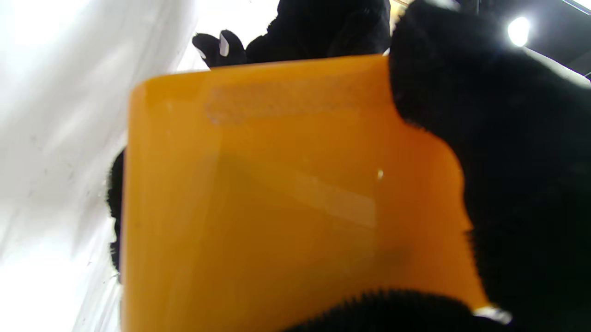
In terms of distance from the camera, does pixel 16,296 exceed pixel 220,18? Return a boolean.

false

Please determine whether pixel 52,245 is closer to the camera than pixel 171,58. Return a boolean.

true

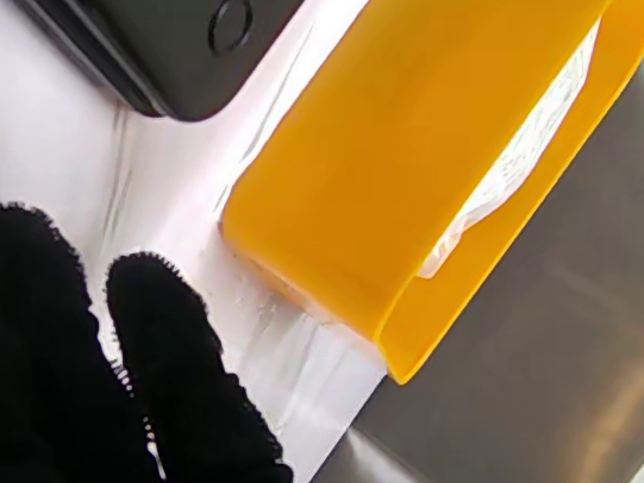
In terms of distance from the camera, does pixel 200,99 exceed pixel 621,184? Return a boolean.

false

Please determine whether pixel 424,135 is closer to the camera than pixel 11,48. Return a boolean.

false

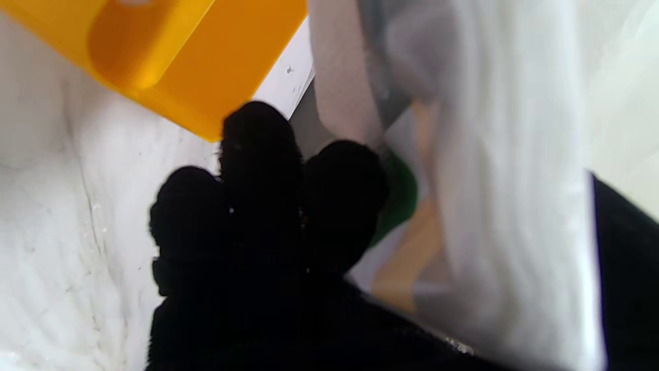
In terms of distance from the camera, does pixel 49,146 exceed pixel 93,177? Return a boolean.

false

Please determine whether pixel 103,285 is closer to the camera than pixel 281,29. Return a boolean.

false

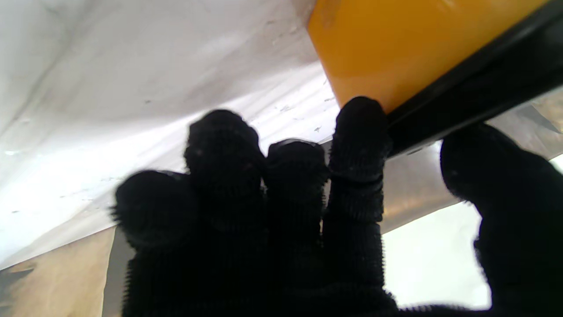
In terms of distance from the camera, does pixel 52,138 exceed pixel 523,115? Return a boolean.

false

Please determine whether pixel 47,44 is closer to the camera than pixel 420,153. Return a boolean.

true

